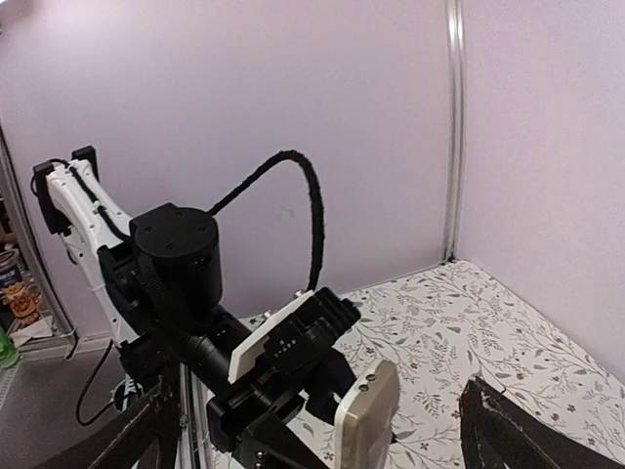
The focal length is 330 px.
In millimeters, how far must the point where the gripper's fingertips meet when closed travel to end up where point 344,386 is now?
125

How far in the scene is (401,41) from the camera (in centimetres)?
64.3

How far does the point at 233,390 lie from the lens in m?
0.182

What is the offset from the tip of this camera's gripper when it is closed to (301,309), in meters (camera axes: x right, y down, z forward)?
(-0.007, -0.017, 0.058)

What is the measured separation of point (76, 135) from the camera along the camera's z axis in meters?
0.510

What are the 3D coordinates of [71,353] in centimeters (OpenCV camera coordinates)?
(-56.6, 28.2, 60.1)

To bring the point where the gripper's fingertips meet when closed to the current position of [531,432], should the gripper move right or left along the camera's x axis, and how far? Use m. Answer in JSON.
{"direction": "right", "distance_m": 0.050}

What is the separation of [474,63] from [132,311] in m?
0.810

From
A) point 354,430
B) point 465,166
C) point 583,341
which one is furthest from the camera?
point 465,166

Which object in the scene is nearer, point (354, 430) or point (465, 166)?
point (354, 430)

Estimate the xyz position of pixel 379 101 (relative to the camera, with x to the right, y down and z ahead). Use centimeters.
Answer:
(14.4, -28.9, 68.6)

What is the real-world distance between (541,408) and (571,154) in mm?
454

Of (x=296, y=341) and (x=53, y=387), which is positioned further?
(x=53, y=387)

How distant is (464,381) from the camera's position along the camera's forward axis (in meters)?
0.500

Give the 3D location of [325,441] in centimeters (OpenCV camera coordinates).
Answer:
(1.7, 31.2, 43.3)

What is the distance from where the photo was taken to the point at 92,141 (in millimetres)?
526

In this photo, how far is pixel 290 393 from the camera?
196 mm

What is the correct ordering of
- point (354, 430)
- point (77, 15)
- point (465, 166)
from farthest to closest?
1. point (465, 166)
2. point (77, 15)
3. point (354, 430)

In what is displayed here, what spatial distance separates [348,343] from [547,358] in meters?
0.401

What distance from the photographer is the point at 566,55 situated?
0.423 meters

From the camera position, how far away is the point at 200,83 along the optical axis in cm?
56.0

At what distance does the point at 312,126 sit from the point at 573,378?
71.6 cm

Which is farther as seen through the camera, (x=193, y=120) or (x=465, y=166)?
(x=465, y=166)

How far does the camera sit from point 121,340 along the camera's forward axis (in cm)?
42.5

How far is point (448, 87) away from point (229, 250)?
65.1 cm

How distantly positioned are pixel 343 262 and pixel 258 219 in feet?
0.792

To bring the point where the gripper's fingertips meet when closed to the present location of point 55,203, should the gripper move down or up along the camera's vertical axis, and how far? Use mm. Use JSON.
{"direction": "up", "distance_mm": 90}
